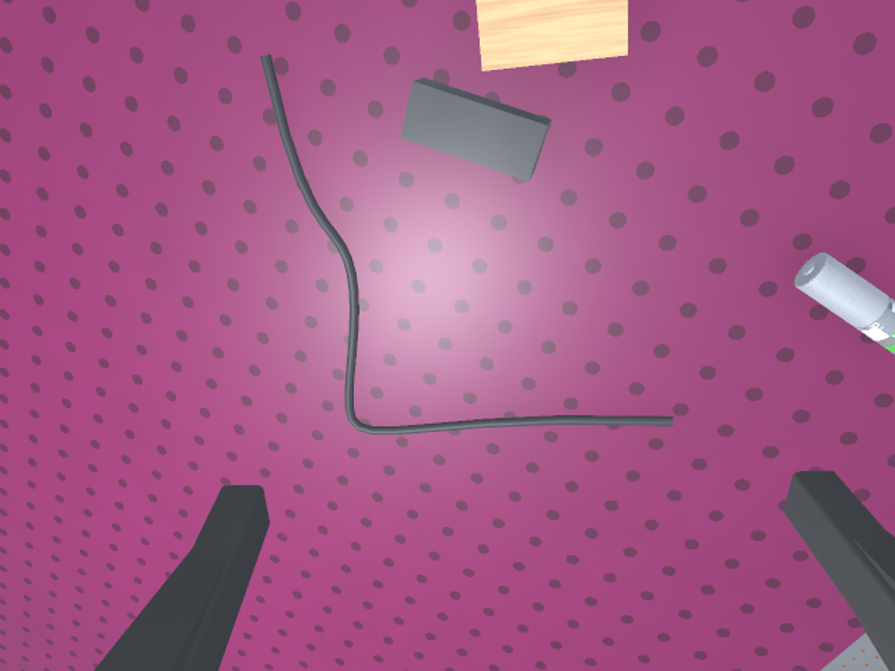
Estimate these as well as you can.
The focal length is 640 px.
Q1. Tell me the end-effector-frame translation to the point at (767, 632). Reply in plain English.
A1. In the tool frame, the point at (767, 632) is offset from the fingertips by 21.1 cm right, 31.6 cm down and 23.7 cm forward.

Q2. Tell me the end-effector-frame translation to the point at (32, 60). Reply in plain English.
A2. In the tool frame, the point at (32, 60) is offset from the fingertips by 26.3 cm left, 4.3 cm up and 35.6 cm forward.

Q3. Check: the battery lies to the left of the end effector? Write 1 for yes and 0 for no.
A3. 0

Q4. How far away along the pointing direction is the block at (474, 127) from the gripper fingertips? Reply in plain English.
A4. The approach depth from the fingertips to the block at (474, 127) is about 26.4 cm.

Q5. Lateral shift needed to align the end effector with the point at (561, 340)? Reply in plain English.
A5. The left/right displacement of the point at (561, 340) relative to the tool tip is 5.9 cm right.

